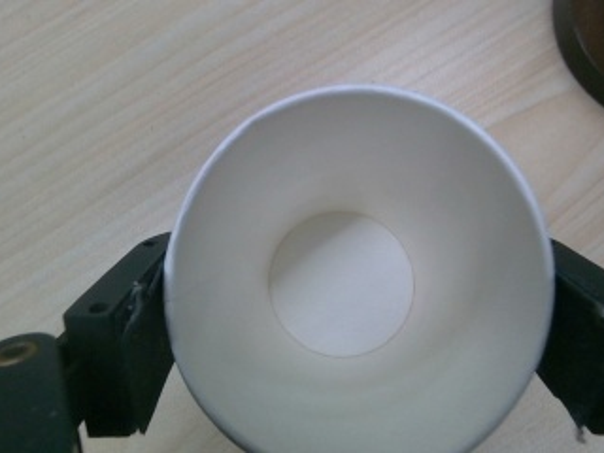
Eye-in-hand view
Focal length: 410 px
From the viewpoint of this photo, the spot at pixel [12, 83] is 17.4 centimetres away.
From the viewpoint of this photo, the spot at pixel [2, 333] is 15.6 centimetres away.
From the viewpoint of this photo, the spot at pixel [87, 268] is 15.9 centimetres away.
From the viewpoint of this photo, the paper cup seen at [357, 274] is 14.6 centimetres away.
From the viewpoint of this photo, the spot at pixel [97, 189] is 16.4 centimetres away.
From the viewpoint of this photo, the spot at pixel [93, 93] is 17.1 centimetres away.
